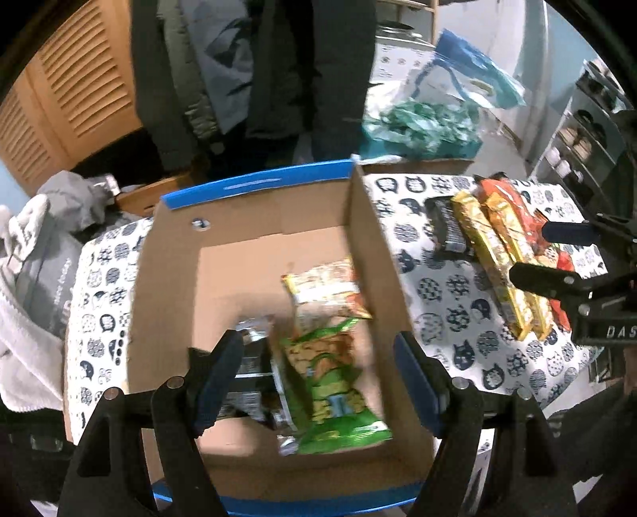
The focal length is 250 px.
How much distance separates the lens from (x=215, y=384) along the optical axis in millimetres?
76

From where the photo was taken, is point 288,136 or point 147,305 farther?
point 288,136

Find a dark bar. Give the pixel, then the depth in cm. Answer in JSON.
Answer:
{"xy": [445, 226], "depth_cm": 29.2}

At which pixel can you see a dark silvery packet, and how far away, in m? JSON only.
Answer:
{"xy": [250, 370], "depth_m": 0.205}

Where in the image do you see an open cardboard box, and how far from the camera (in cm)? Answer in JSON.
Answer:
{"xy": [254, 254], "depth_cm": 31.6}

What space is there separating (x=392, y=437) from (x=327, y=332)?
14.1 centimetres

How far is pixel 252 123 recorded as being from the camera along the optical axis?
1.578 feet

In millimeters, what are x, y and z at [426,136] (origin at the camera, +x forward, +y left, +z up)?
(381, -208, 249)

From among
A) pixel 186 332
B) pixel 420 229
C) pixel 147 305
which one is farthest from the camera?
pixel 420 229

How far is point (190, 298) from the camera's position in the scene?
27.8 centimetres

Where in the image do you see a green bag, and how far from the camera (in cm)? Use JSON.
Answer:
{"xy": [330, 381], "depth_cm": 18.3}

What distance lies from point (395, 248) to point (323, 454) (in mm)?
256

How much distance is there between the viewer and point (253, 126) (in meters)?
0.49

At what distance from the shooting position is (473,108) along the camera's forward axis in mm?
369

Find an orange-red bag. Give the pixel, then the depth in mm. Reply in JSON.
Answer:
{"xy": [517, 210], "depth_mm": 258}

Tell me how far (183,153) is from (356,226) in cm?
45.3

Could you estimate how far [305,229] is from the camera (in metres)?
0.32

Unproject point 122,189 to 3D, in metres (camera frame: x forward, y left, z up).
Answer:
(0.634, 0.698, 0.283)

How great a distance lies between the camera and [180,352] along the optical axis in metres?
0.23

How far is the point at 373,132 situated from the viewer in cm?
43.3

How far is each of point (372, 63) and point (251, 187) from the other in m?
0.35

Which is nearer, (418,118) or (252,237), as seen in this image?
(252,237)
